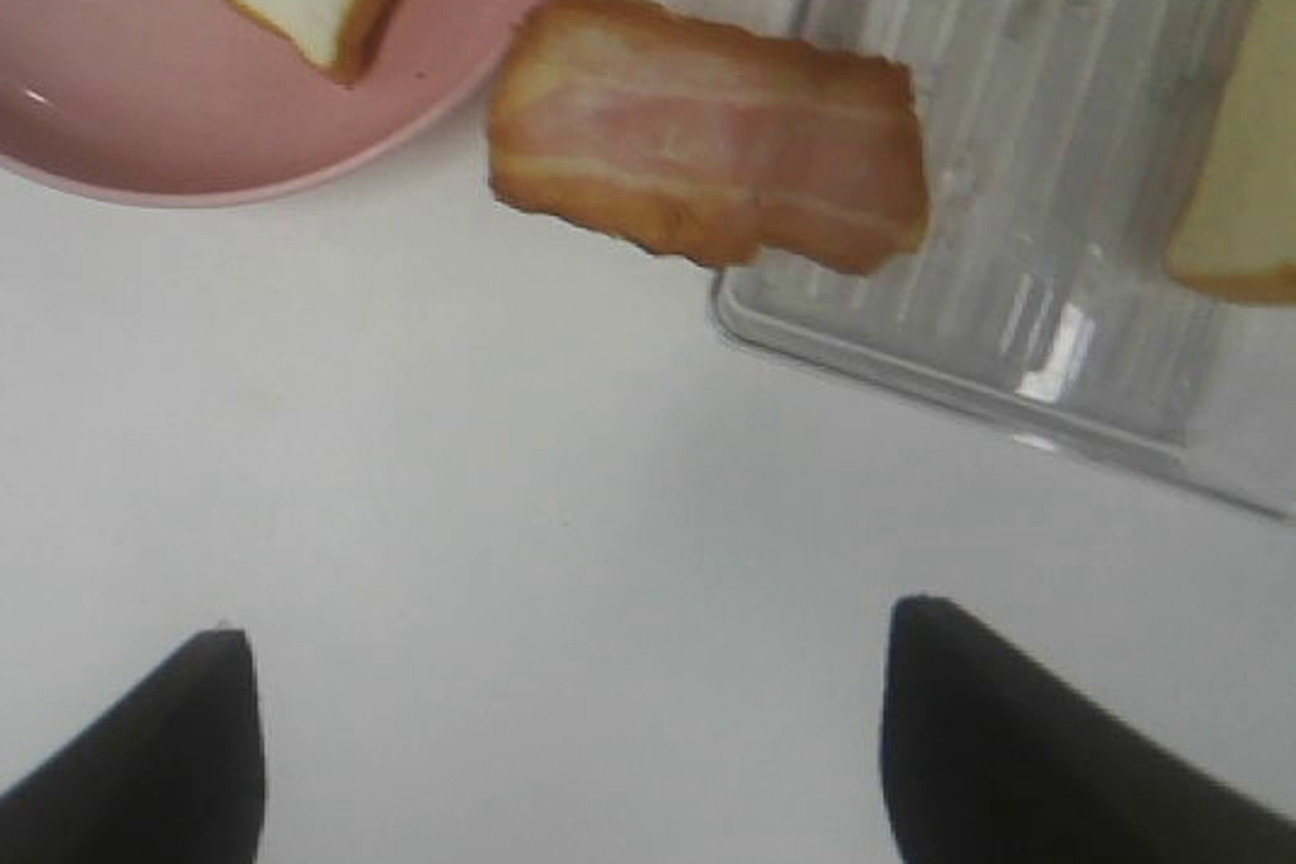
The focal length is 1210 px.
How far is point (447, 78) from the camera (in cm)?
27.8
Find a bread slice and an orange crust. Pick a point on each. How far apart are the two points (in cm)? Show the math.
Bread slice: pixel (1246, 246), depth ~ 25.4 cm
Orange crust: pixel (671, 224), depth ~ 23.6 cm
Gap in the image plane ~ 12.1 cm
Depth gap = 25.4 - 23.6 = 1.8 cm
Straight-line distance = sqrt(gap in the image plane**2 + depth gap**2) = sqrt(12.1**2 + 1.8**2) = 12.2 cm
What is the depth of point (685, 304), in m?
0.298
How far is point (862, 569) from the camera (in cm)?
30.0
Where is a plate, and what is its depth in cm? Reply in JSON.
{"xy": [120, 83], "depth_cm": 29.7}
